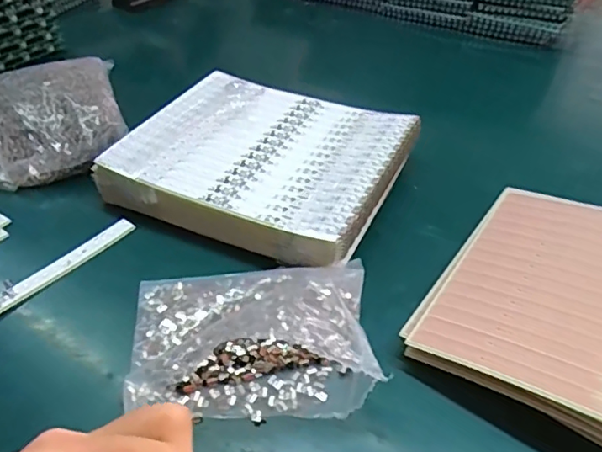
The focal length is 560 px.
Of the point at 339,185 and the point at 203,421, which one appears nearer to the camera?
the point at 203,421

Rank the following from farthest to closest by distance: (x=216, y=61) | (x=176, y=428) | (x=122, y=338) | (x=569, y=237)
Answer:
(x=216, y=61) → (x=569, y=237) → (x=122, y=338) → (x=176, y=428)

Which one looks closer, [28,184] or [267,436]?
[267,436]

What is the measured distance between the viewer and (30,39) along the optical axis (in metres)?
0.901

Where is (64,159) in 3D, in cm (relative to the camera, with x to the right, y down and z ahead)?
(-28.0, -7.8, 64.6)

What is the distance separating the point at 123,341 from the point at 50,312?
8.1 centimetres

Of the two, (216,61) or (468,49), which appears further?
(216,61)

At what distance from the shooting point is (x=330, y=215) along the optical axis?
0.534m

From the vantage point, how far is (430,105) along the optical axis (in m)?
1.131

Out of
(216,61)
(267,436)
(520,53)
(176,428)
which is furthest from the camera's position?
(216,61)

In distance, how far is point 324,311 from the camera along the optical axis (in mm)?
492

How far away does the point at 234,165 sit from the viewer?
606mm

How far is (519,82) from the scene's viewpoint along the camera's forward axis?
1.098 m

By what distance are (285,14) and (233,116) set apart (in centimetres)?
56.9

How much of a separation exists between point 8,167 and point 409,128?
1.549 ft

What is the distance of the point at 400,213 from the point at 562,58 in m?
0.656

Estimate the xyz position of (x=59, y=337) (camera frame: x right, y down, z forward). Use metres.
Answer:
(-0.213, 0.098, 0.482)

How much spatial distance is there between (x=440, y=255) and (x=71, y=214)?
40.9cm

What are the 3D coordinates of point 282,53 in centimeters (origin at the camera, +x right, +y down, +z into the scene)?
(-3.9, -36.3, 117.4)

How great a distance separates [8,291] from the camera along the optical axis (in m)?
0.517

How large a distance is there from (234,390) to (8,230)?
329mm

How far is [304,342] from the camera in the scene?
1.551 ft

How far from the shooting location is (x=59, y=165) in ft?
2.127
